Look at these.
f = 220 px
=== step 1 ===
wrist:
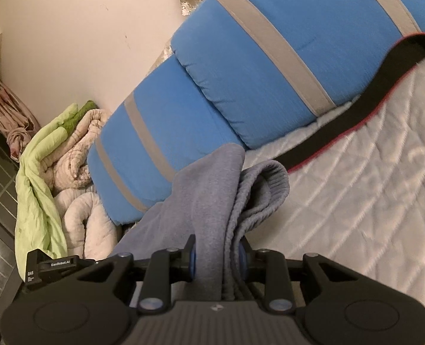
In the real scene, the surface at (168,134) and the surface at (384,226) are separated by 0.475 m, point to point.
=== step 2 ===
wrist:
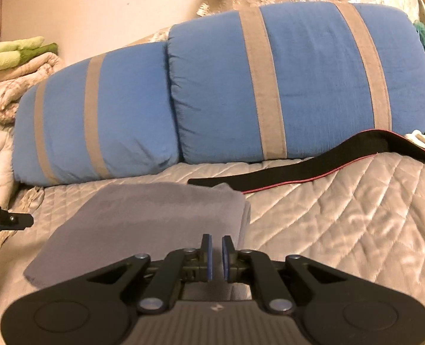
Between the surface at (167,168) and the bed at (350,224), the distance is 0.361 m.
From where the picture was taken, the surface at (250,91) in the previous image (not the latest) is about 0.380 m away.
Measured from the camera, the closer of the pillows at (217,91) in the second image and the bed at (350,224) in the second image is the bed.
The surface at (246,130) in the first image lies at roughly 0.432 m from the camera.
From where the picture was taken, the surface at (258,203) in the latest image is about 0.311 m away.
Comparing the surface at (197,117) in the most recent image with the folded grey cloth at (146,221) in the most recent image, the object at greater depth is the surface at (197,117) in the most recent image.
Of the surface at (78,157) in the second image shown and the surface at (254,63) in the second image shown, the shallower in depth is the surface at (254,63) in the second image shown.
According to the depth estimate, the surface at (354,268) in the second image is 0.170 m from the camera.
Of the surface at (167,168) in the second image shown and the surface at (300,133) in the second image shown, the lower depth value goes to the surface at (300,133) in the second image shown.
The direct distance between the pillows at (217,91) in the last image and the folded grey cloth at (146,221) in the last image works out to 0.267 m.
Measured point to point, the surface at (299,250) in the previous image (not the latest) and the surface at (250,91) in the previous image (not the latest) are 0.284 m apart.
